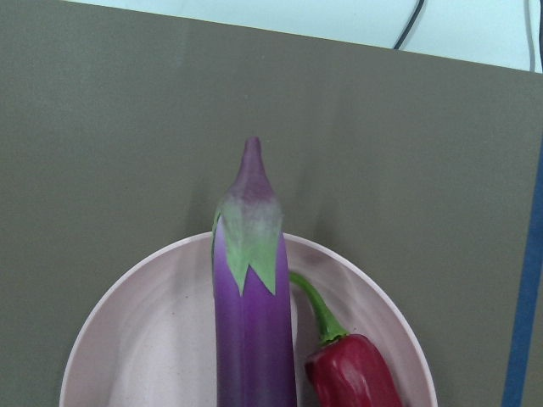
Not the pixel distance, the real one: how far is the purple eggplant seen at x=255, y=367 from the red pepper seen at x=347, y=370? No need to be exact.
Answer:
My estimate is 0.05 metres.
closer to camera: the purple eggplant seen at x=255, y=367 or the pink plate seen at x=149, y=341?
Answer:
The nearer one is the purple eggplant.
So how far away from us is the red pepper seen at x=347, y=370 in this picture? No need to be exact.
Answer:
0.19 metres, roughly.
